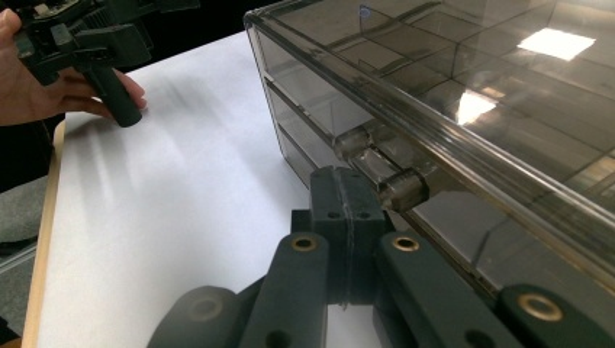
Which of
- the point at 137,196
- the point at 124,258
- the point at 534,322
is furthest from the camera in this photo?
the point at 137,196

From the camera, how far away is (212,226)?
0.205 m

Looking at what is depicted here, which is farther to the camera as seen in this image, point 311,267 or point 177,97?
point 177,97

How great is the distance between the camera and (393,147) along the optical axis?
0.268 feet

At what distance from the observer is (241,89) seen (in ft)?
1.063

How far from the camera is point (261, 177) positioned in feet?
0.753

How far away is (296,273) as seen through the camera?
0.061 metres

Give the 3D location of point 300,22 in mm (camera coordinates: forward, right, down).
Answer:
(167, -3, -81)

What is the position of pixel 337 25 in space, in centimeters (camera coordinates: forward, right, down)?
(17.6, 1.7, -8.3)

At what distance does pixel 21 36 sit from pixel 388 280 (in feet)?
0.905

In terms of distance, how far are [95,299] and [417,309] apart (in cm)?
20.1

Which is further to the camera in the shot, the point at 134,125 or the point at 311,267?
the point at 134,125

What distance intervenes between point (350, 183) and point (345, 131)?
0.019 m

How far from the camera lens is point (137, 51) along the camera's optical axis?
20.1cm

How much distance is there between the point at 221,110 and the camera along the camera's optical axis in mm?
302

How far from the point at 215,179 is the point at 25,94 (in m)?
0.203

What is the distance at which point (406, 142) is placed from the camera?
75mm
